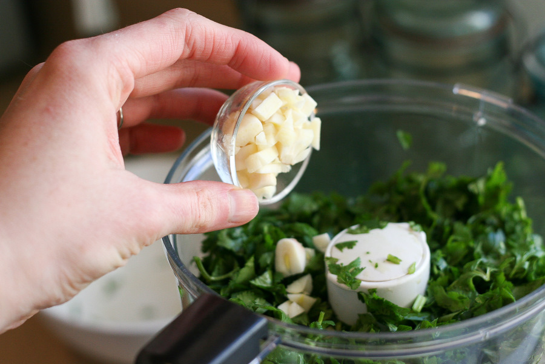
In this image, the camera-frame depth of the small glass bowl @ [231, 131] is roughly 36 centimetres.
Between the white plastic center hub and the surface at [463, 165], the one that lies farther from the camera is the surface at [463, 165].
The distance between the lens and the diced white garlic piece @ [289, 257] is 40 centimetres.
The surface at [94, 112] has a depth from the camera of 31 centimetres.
